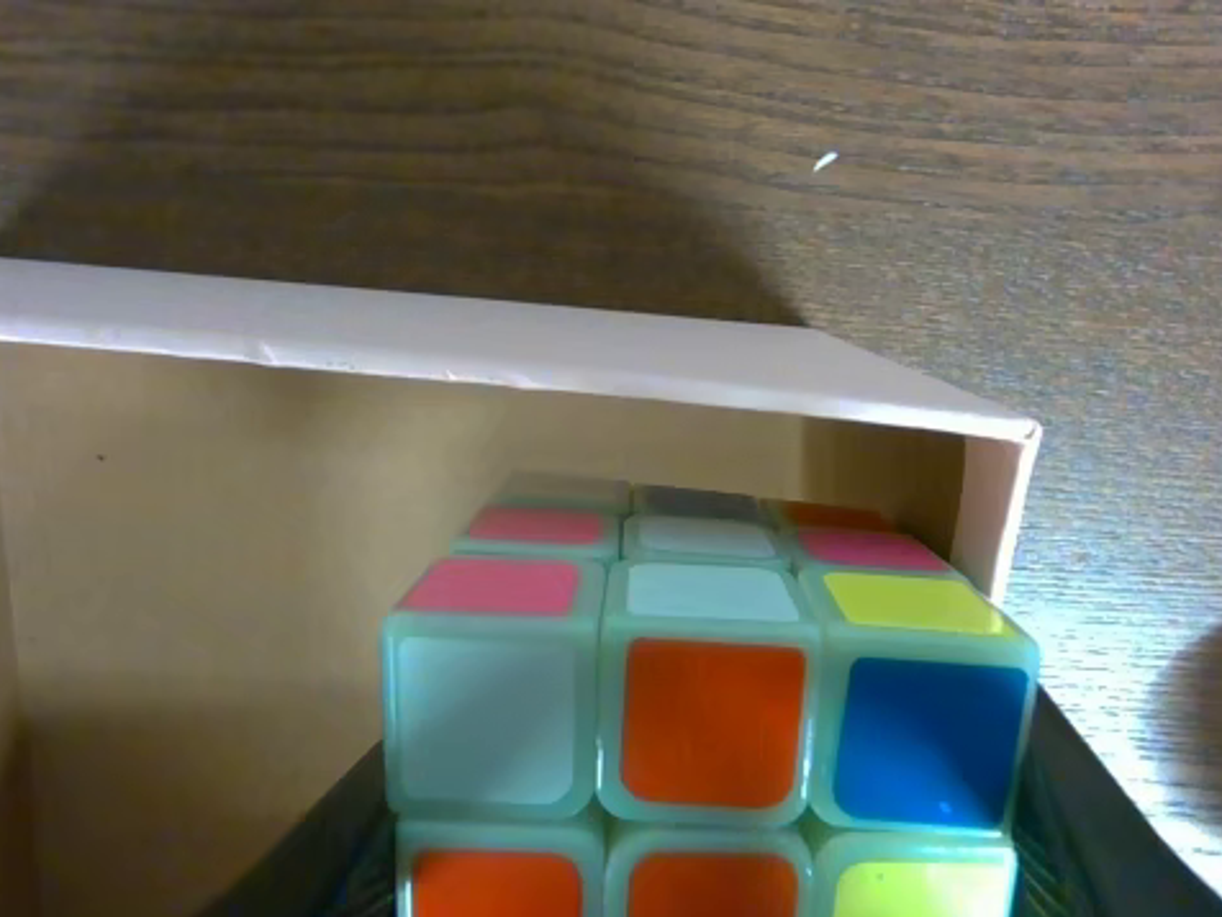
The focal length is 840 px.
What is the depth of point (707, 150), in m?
0.179
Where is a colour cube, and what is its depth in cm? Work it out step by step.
Location: (689, 874)
Edges: (607, 874), (809, 874)
Apparent size = 809 − 607 = 202 px
True size ≈ 1.9 cm
Depth = focal length × true size ÷ apparent size = 840 × 1.9 ÷ 202 = 7.9 cm
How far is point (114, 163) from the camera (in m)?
0.176
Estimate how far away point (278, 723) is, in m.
0.209
